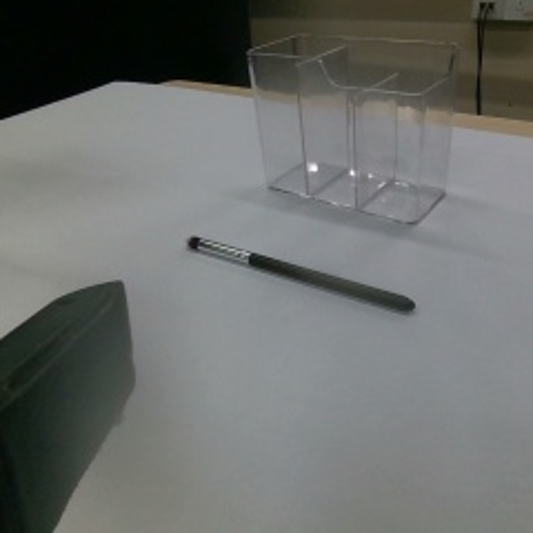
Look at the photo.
the organizer width, estimated:
13.1 cm
the organizer distance to camera:
28.5 cm
d(the silver ferrule near (209, 247), the organizer near (354, 94)):
12.8 cm
